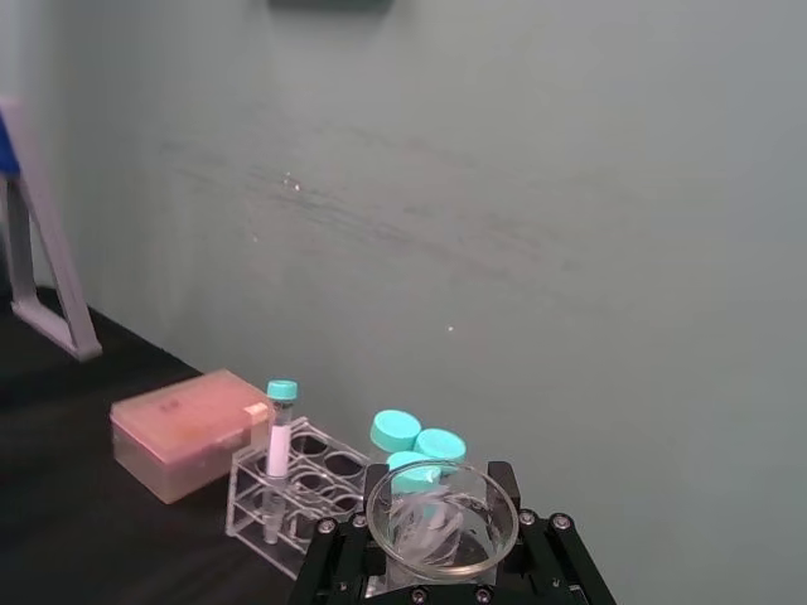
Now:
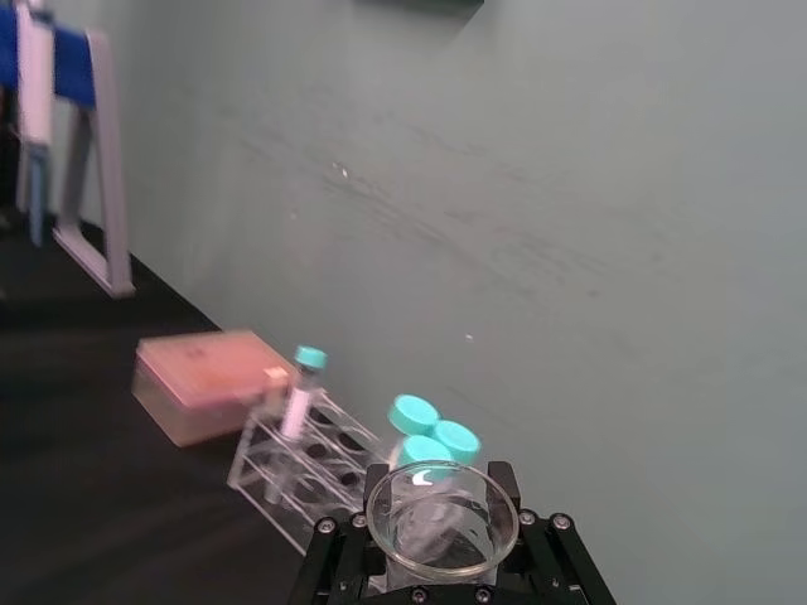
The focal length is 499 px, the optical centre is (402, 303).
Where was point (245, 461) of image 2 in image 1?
[236, 508]
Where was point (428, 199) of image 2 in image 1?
[383, 200]
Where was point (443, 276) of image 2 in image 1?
[412, 273]
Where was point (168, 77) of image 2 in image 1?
[102, 122]
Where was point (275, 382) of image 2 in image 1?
[257, 419]
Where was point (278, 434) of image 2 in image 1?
[262, 475]
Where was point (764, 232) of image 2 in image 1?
[716, 174]
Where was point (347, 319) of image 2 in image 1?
[327, 333]
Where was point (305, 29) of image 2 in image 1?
[229, 50]
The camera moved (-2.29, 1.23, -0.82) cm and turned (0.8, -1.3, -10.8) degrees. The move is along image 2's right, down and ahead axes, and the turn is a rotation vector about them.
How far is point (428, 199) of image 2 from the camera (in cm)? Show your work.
In image 1: (383, 200)
Lens distortion: small
With the camera's turn undone = (383, 200) rotated by (-0.8, 1.3, 10.8) degrees = (413, 207)
Parallax in x = 413 - 428 = -15 px
Pixels from centre = 413 - 402 = 11 px
Depth = (focal length × move right - pixels from centre × move ahead) / parallax = (499 × (-2.29) - 11 × (-0.82)) / (-15) = (-1142.71 - (-9.02)) / (-15) = -1133.69 / (-15) = 75.6 cm
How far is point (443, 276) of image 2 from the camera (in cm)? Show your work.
In image 1: (412, 273)
Lens distortion: small
With the camera's turn undone = (412, 273) rotated by (-0.8, 1.3, 10.8) degrees = (428, 283)
Parallax in x = 428 - 443 = -15 px
Pixels from centre = 428 - 402 = 26 px
Depth = (focal length × move right - pixels from centre × move ahead) / parallax = (499 × (-2.29) - 26 × (-0.82)) / (-15) = (-1142.71 - (-21.32)) / (-15) = -1121.39 / (-15) = 74.8 cm
